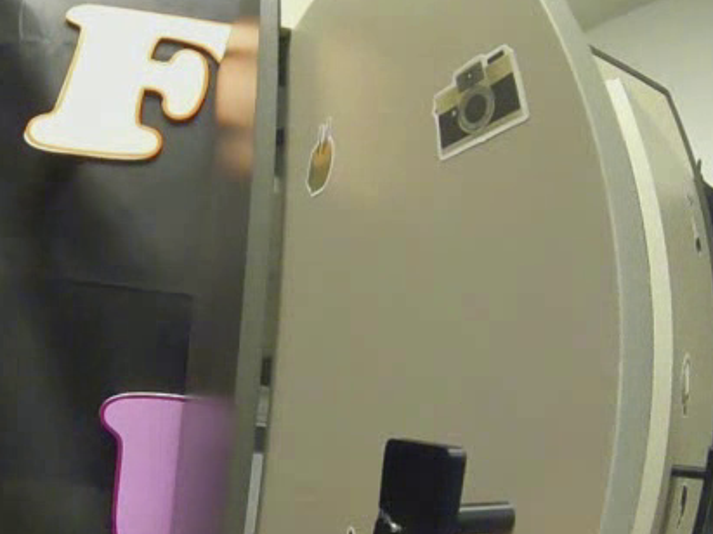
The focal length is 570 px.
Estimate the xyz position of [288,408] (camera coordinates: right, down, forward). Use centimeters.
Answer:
(-3.7, 9.1, 30.6)

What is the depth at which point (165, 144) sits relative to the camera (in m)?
0.707

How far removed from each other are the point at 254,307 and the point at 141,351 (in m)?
0.361

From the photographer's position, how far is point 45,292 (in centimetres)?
60.0

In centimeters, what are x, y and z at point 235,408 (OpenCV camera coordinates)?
(-7.4, 9.8, 32.4)

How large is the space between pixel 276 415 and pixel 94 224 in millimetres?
457

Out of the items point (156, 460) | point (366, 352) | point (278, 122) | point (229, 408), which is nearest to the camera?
point (366, 352)

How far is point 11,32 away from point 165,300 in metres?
0.540

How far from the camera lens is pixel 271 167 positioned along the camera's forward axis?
14.88 inches

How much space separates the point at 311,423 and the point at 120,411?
427mm

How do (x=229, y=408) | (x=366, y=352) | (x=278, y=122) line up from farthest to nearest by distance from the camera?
(x=278, y=122)
(x=229, y=408)
(x=366, y=352)

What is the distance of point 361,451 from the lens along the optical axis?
229 millimetres

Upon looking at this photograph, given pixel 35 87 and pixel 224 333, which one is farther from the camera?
pixel 35 87

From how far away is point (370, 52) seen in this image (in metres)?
0.293

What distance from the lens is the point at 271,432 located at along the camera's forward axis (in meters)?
0.322

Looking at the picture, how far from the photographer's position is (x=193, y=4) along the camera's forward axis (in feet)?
2.605

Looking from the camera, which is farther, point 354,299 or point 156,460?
point 156,460

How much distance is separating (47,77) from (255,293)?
57.8 cm

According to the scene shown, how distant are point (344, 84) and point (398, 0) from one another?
7.2 centimetres

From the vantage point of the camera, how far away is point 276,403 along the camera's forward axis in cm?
32.6

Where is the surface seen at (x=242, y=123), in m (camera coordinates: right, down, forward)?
(-0.084, -0.135, 0.436)

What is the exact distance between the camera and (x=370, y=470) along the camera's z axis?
0.217 m
